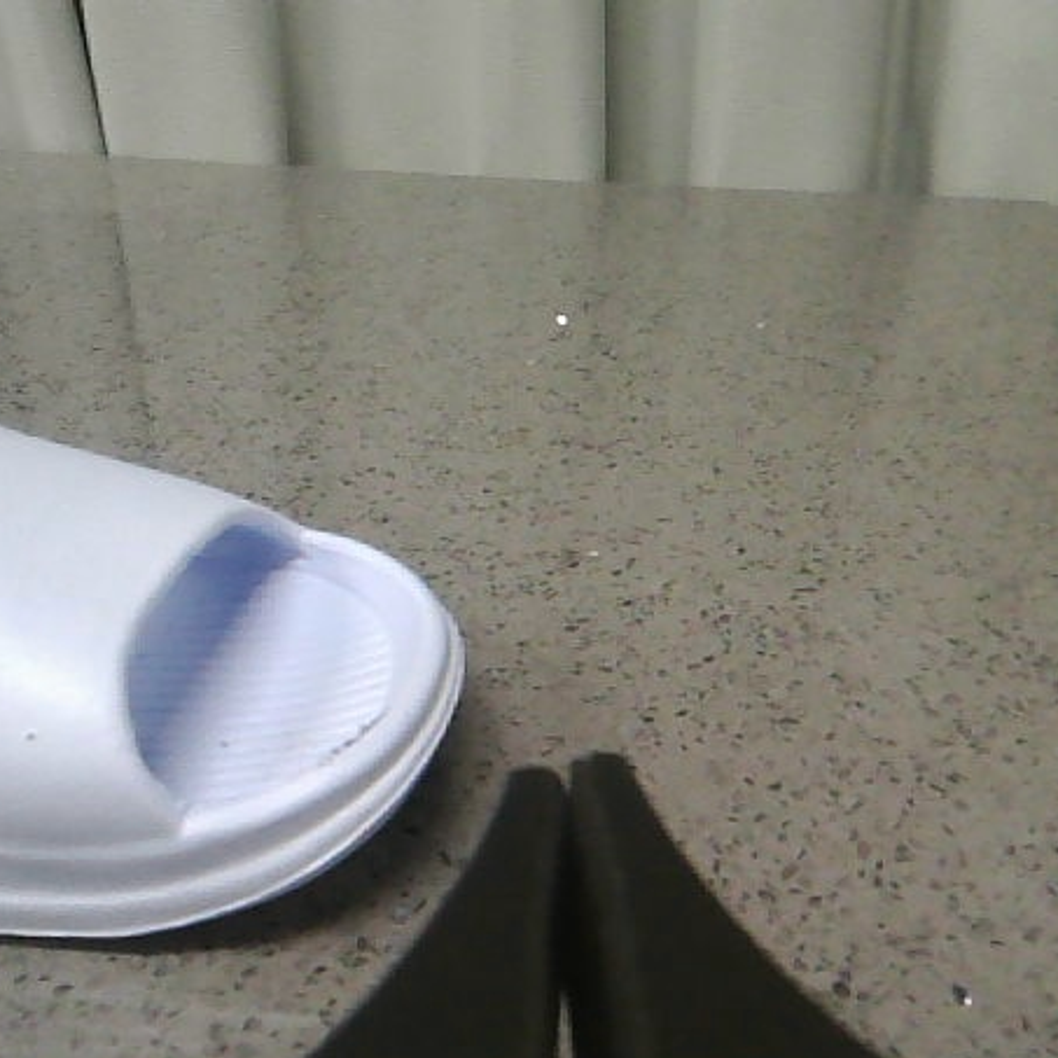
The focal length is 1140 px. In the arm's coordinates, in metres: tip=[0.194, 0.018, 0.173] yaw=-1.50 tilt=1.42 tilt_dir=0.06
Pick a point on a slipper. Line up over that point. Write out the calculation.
Slipper: pixel (122, 699)
Spot straight below the gripper: below the image
Gap right in the image ≈ -0.065 m
Gap up in the image ≈ 0.051 m
Image right, in the arm's axes = (cos(yaw), sin(yaw)) = (cos(-1.50), sin(-1.50)) = (0.071, -0.997)
Image up, in the arm's axes = (-sin(yaw), cos(yaw)) = (0.997, 0.071)
Move = gap right × image right + gap up × image up = -0.065 × (0.071, -0.997) + 0.051 × (0.997, 0.071) = (0.046, 0.068) m
Goal = tip + move = (0.194, 0.018) + (0.046, 0.068) = (0.240, 0.086) m
Length of the move = √(0.046² + 0.068²) = 0.082 m
Lined up already (within 0.02 m)? 0.082 ≥ 0.02, so no
